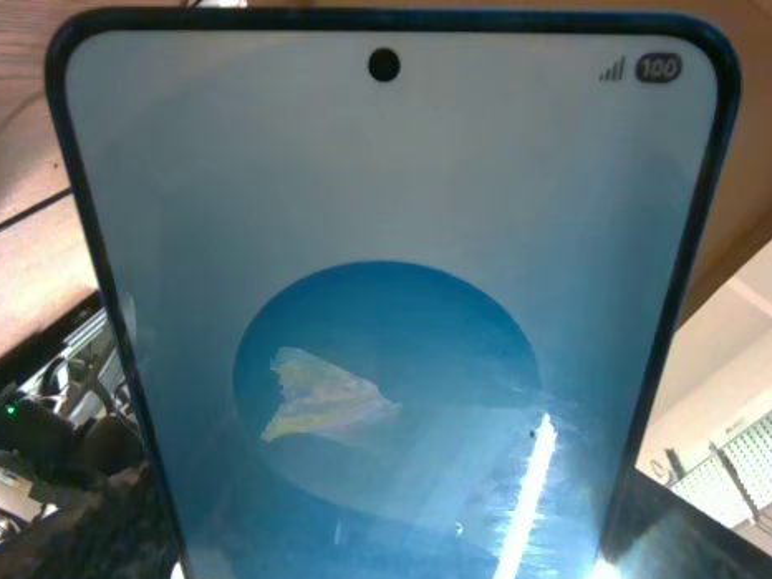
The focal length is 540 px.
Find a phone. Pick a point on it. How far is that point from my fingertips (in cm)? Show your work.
Where the fingertips would meet: at (398, 490), depth ≈ 9.5 cm
Phone: at (393, 191), depth ≈ 6.8 cm
Ahead = object depth - fingertip depth = 6.8 - 9.5 = -2.7 cm
Right of the fingertips ≈ 0.0 cm
Down from the fingertips ≈ -4.7 cm
Straight-line distance = sqrt(ahead^2 + right^2 + down^2) = sqrt((-2.7)^2 + 0.0^2 + (-4.7)^2) = 5.4 cm
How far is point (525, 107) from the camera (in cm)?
6.3
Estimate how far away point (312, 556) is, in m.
0.093
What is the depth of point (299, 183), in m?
0.068
